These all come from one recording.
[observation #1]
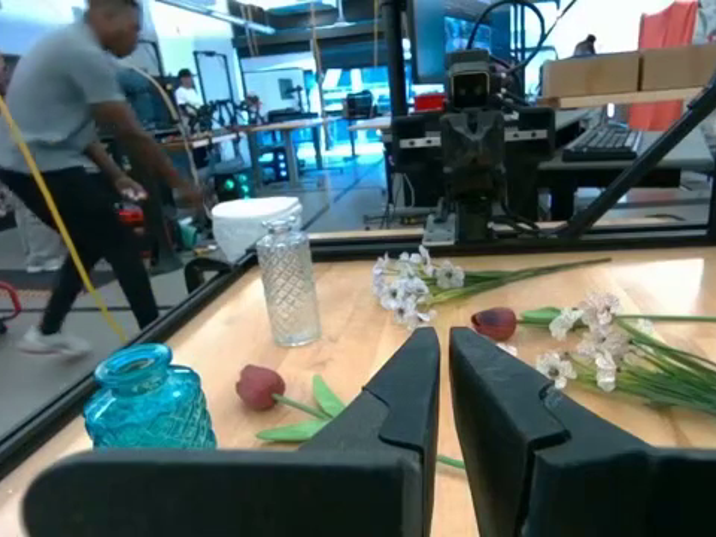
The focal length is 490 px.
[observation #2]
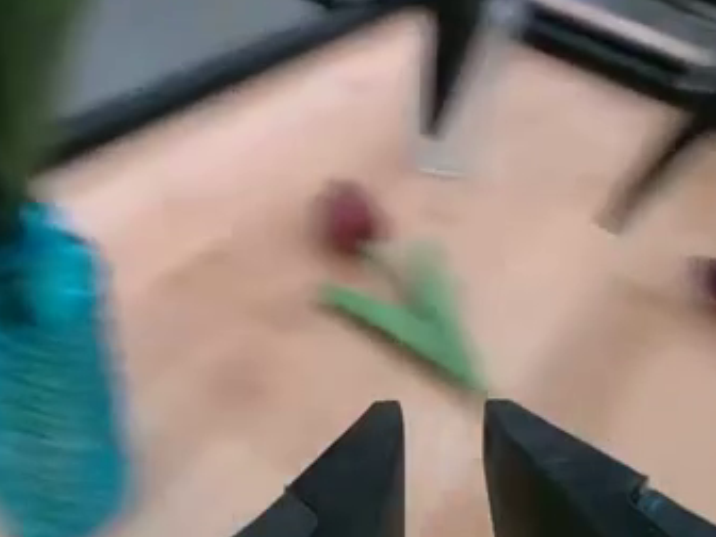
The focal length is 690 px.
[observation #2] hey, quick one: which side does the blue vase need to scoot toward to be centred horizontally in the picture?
right
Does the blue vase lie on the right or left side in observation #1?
left
